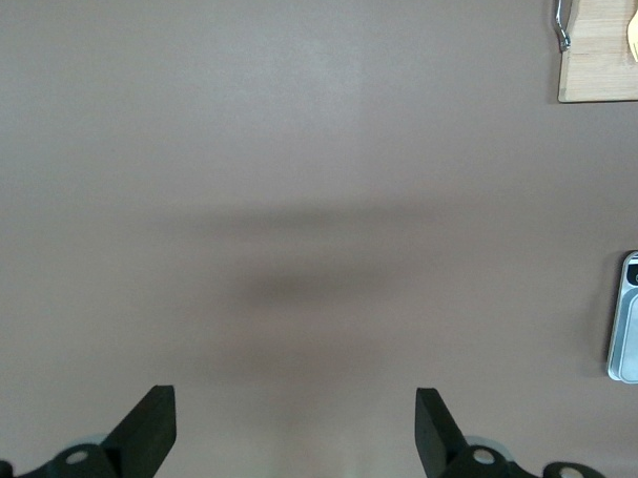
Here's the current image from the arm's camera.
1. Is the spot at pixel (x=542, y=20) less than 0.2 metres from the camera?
No
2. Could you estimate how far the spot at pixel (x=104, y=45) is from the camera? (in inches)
Roughly 19.1 inches
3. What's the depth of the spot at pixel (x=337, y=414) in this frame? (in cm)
Roughly 62.5 centimetres
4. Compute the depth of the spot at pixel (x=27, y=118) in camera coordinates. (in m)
Roughly 0.503 metres
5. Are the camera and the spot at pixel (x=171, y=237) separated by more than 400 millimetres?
Yes
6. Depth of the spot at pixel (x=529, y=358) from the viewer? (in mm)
Roughly 607 millimetres
